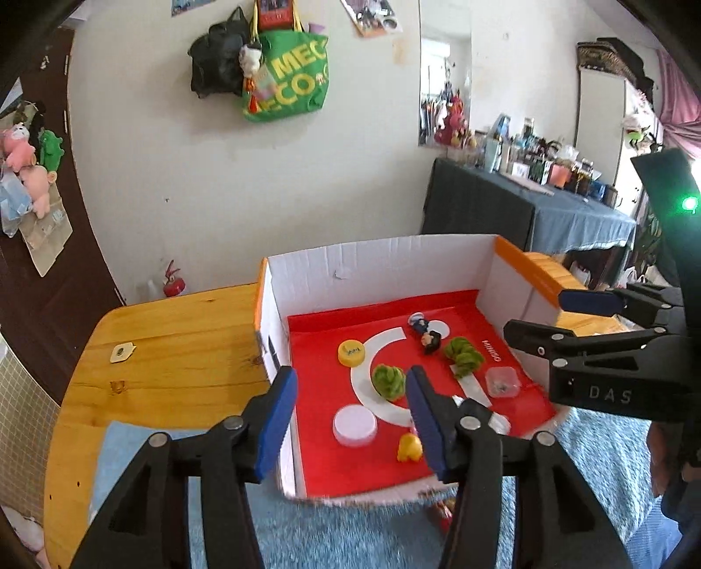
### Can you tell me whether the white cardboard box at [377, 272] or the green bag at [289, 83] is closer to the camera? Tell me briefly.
The white cardboard box is in front.

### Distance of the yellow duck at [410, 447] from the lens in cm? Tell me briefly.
I'd estimate 19.0 cm.

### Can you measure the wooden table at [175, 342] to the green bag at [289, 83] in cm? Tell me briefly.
approx 94.3 cm

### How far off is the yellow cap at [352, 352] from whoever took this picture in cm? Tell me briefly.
Somewhere near 28.4 cm.

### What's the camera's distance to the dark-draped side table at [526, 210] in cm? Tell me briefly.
Depth: 69.3 cm.

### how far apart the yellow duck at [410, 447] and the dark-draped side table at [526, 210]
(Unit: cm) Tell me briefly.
Straight line: 83.1 cm.

